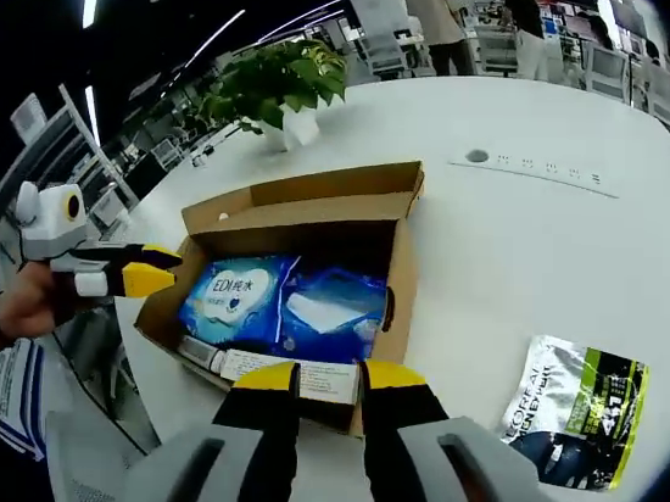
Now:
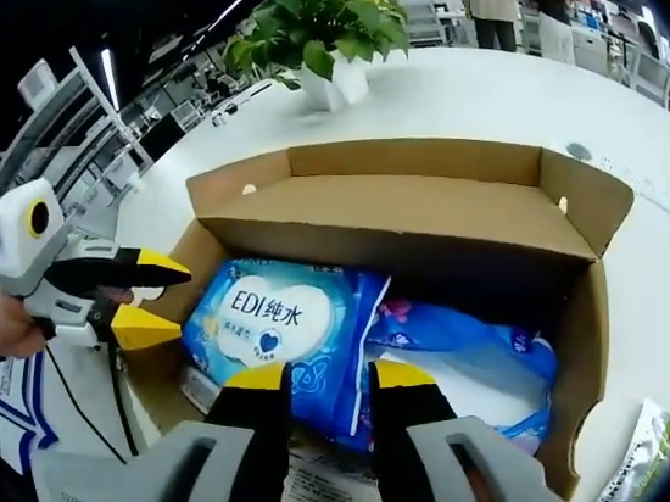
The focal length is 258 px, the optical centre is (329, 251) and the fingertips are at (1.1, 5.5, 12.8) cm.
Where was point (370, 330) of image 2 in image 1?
[285, 283]
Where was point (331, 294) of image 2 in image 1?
[270, 271]
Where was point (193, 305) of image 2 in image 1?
[186, 294]
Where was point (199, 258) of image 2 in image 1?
[191, 262]
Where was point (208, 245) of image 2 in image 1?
[196, 254]
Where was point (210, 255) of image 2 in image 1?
[197, 261]
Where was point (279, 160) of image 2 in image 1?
[244, 194]
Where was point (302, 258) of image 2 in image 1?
[254, 253]
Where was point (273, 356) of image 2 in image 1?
[236, 309]
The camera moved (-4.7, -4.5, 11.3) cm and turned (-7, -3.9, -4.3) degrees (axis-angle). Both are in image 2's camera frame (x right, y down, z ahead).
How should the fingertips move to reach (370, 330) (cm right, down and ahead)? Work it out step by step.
Match in image 1: (285, 283)
Lens distortion: small
Without the rotation = (285, 283) rotated by (7, 3.9, 4.3) degrees = (302, 249)
Shift in y = 249 - 330 = -81 px
Pixels from centre = 249 - 251 = -2 px
Depth = (focal length × move down - pixels from centre × move ahead) / shift = (258 × (-4.5) - (-2) × 11.3) / (-81) = (-1161 - (-22.6)) / (-81) = -1138.4 / (-81) = 14.1 cm
Right of the camera ≈ 2.4 cm
Down from the camera ≈ 4.5 cm
From the fingertips = (right, down, depth) - fingertips = (2.4, 4.5, 14.1) - (1.1, 5.5, 12.8) = (1.3, -1.0, 1.3) cm
Is that point where the fingertips would close? maybe
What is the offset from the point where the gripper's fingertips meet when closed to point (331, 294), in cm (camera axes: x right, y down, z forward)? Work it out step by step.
Match in image 1: (270, 271)
Lens distortion: small
Without the rotation = (270, 271) rotated by (7, 3.9, 4.3) degrees = (288, 236)
Shift in y = 236 - 294 = -58 px
Pixels from centre = 236 - 251 = -15 px
Depth = (focal length × move down - pixels from centre × move ahead) / shift = (258 × (-4.5) - (-15) × 11.3) / (-58) = (-1161 - (-169.5)) / (-58) = -991.5 / (-58) = 17.1 cm
Right of the camera = (x - centre x) × depth / focal length = (331 - 329) × 17.1 / 258 = 0.1 cm
Down from the camera = (y - centre y) × depth / focal length = (294 - 251) × 17.1 / 258 = 2.9 cm
From the fingertips = (right, down, depth) - fingertips = (0.1, 2.9, 17.1) - (1.1, 5.5, 12.8) = (-1.0, -2.6, 4.3) cm
Is that point where the fingertips would close? no
